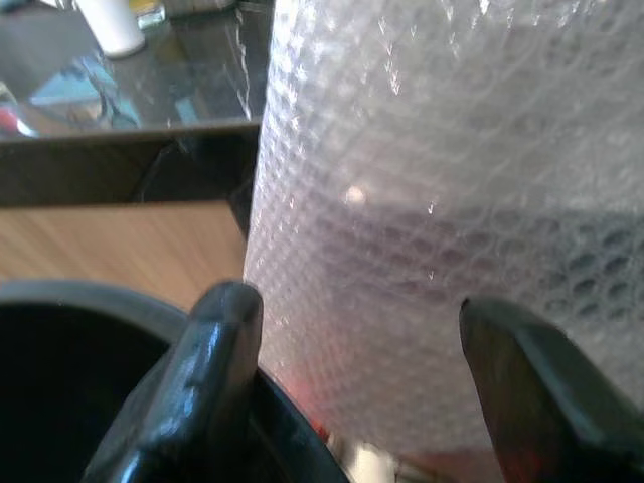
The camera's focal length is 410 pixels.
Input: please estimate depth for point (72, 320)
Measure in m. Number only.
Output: 0.125
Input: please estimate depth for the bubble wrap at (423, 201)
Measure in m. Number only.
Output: 0.124
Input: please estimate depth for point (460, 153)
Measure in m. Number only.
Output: 0.112
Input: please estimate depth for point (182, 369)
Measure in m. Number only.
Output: 0.065
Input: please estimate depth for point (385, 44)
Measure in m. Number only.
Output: 0.105
